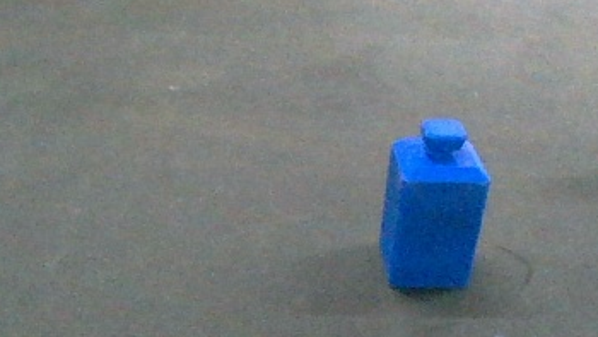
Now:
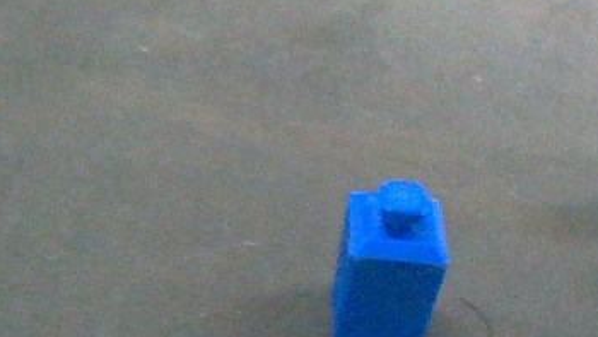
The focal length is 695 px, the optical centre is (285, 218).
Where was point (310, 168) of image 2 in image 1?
[339, 163]
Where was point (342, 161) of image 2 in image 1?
[367, 157]
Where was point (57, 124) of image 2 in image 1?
[102, 145]
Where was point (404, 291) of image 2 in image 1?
[452, 214]
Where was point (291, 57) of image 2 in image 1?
[305, 88]
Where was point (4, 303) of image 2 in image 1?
[79, 273]
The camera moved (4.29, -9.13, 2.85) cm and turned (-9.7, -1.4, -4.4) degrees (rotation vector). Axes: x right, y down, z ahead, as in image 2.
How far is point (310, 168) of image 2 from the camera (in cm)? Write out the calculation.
Same point in image 1: (339, 163)
Lens distortion: small
Without the rotation = (339, 163) rotated by (9.7, 1.4, 4.4) degrees = (367, 47)
Parallax in y = 47 - 168 = -121 px
Pixels from centre = 47 - 218 = -171 px
Depth = (focal length * move down - pixels from centre * move ahead) / parallax = (695 * (-9.13) - (-171) * 2.85) / (-121) = (-6345.35 - (-487.35)) / (-121) = -5858 / (-121) = 48.4 cm
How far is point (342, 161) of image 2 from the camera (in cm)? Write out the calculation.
Same point in image 1: (367, 157)
Lens distortion: small
Without the rotation = (367, 157) rotated by (9.7, 1.4, 4.4) degrees = (396, 43)
Parallax in y = 43 - 161 = -118 px
Pixels from centre = 43 - 218 = -175 px
Depth = (focal length * move down - pixels from centre * move ahead) / parallax = (695 * (-9.13) - (-175) * 2.85) / (-118) = (-6345.35 - (-498.75)) / (-118) = -5846.6 / (-118) = 49.5 cm
